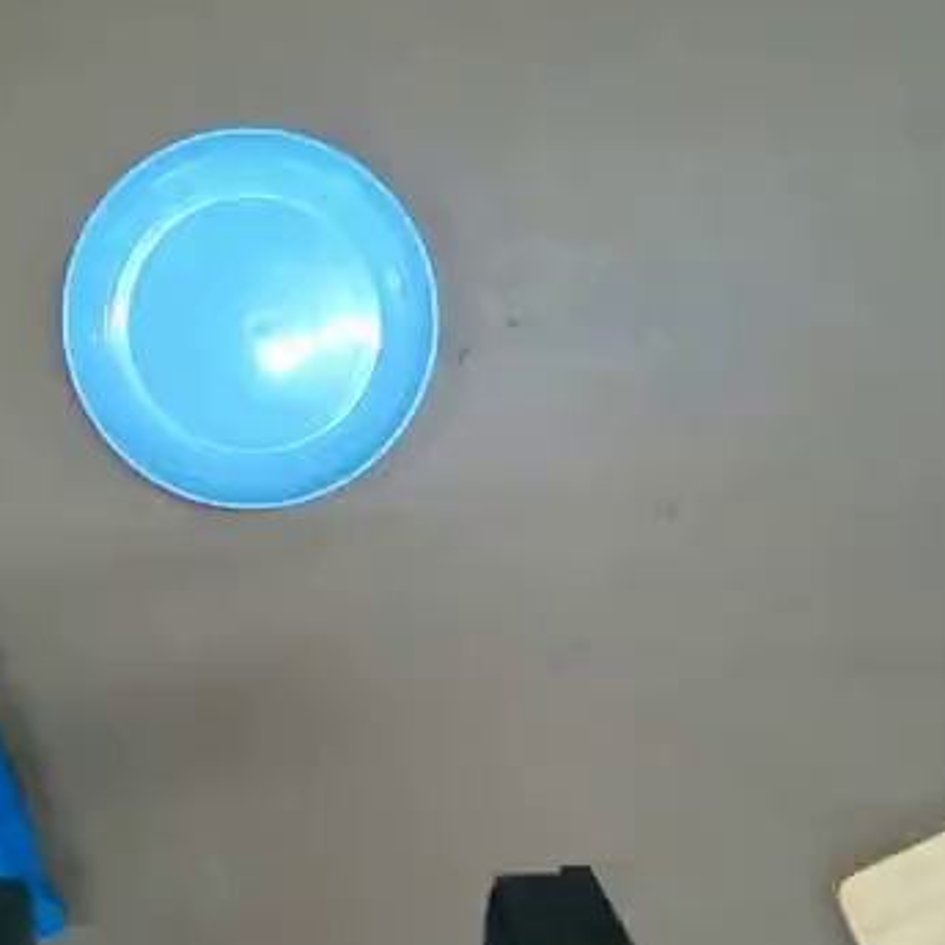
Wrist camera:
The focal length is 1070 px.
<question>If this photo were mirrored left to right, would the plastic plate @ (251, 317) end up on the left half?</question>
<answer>no</answer>
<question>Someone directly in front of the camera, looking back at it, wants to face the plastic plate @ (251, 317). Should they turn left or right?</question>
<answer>right</answer>
